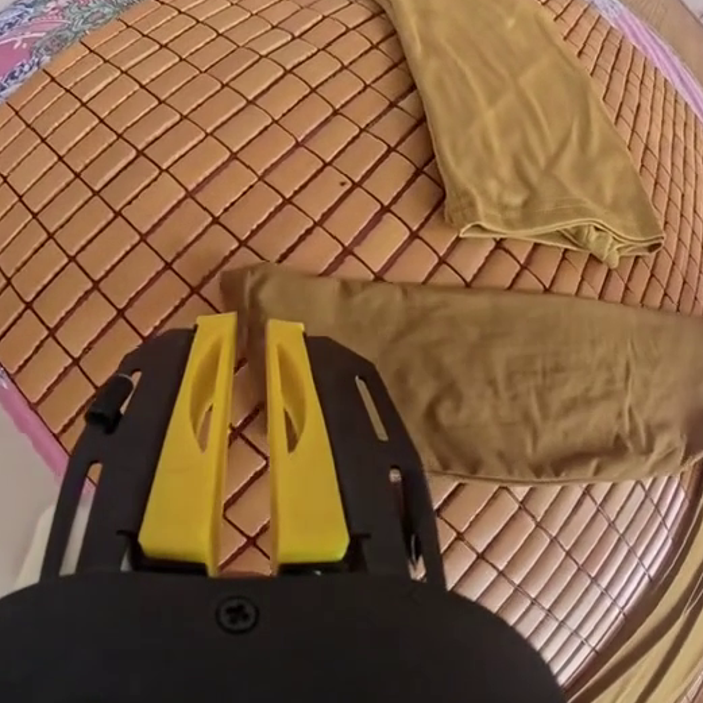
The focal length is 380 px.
Query: Work out how far the surface at (518, 55) is from the camera's viewpoint. (Unit: centimetres) Return JSON.
Result: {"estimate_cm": 29.1}
Query: How far is the surface at (141, 159) from me, looking through this camera in centimetres? Return JSON.
Result: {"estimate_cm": 20.3}
Query: The surface at (96, 269) vs the surface at (502, 315): is the first one nearer the camera? Return JSON.
Result: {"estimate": true}
Query: For this image, determine the depth of the surface at (315, 502). (Unit: centimetres) Return JSON.
Result: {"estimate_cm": 7.2}
Query: What's the z-distance of the surface at (391, 234) from the camera in centimetres? Return JSON.
Result: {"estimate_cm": 24.1}
Query: How far away from the viewer does the surface at (588, 235) sit in centimetres? Return JSON.
Result: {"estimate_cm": 25.8}
Query: Find the distance between the surface at (588, 235) and the surface at (96, 269). (Unit: centimetres) Return JSON.
Result: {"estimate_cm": 34.7}
Query: What's the length of the vector from the surface at (315, 502) to the surface at (391, 234) in centimetres? Return JSON.
Result: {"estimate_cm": 20.2}
